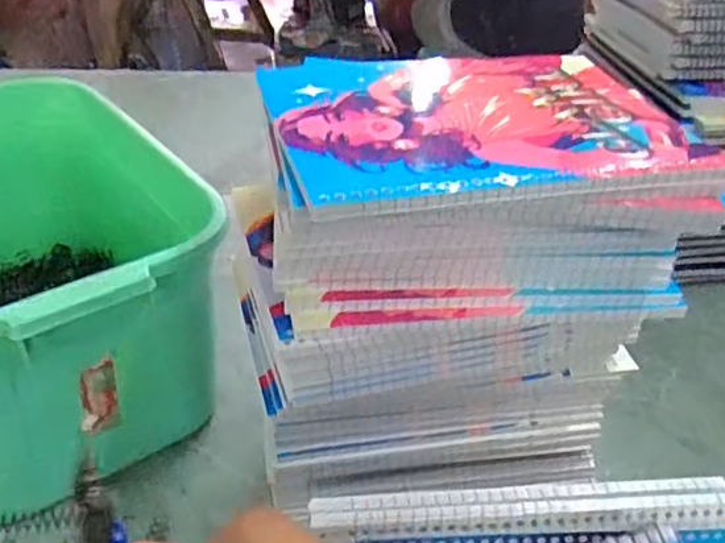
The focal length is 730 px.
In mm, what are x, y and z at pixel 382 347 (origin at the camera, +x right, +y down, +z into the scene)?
(10, 36, 350)

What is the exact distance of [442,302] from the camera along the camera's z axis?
34.9 cm

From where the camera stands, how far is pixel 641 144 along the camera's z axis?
336mm

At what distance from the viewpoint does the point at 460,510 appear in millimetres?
327

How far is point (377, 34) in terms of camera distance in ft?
9.01

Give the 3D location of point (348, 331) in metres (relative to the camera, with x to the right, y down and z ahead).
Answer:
(-0.006, 0.027, 0.337)

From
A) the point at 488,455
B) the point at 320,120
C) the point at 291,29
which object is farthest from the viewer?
the point at 291,29

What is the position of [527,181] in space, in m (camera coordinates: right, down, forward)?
(0.068, -0.037, 0.299)

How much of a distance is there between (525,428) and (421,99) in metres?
0.20

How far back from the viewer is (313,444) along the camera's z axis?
0.41 metres

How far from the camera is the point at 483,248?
34.6 centimetres

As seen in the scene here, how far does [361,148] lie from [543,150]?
0.270ft

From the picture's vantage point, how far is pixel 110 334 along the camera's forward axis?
47.8 cm

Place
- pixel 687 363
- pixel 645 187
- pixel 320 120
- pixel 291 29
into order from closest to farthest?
pixel 645 187
pixel 320 120
pixel 687 363
pixel 291 29

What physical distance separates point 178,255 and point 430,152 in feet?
0.71

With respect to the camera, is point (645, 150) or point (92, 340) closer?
point (645, 150)

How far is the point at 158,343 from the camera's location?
0.52 meters

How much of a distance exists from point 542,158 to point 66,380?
1.095ft

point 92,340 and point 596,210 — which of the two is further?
point 92,340

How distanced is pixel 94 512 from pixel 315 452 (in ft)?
0.53

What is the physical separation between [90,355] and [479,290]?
0.874 ft

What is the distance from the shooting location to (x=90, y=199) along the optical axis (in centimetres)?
75.6

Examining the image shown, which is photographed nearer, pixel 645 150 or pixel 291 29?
pixel 645 150
